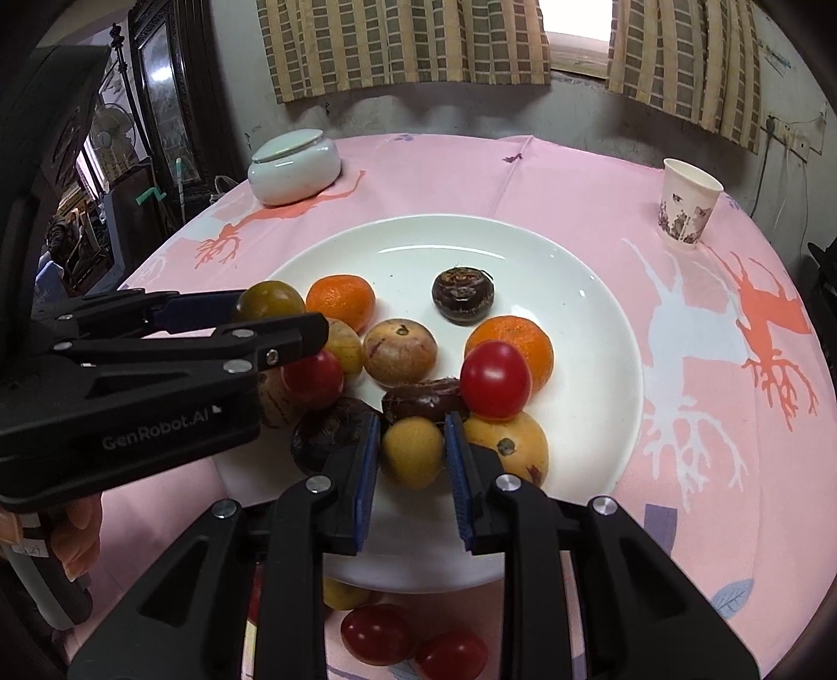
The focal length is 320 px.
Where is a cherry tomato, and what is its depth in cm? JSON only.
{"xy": [495, 378], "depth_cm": 11.9}
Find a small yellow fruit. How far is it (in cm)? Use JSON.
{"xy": [411, 449], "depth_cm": 11.0}
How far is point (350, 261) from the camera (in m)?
0.250
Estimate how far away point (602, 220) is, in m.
0.278
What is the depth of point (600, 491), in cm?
10.7
